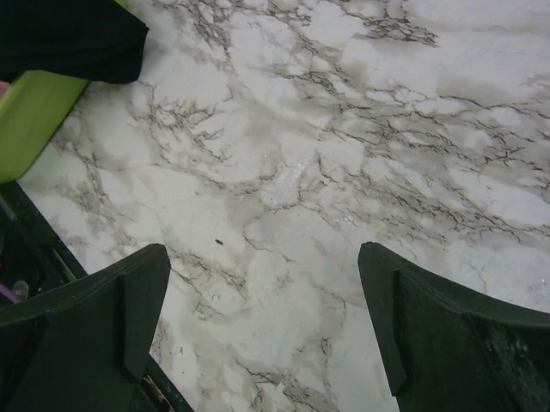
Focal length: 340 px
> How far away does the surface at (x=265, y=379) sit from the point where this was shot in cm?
approximately 27.6 cm
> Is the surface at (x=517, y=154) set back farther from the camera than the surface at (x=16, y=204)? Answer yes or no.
no
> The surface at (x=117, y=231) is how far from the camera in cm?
approximately 36.8 cm
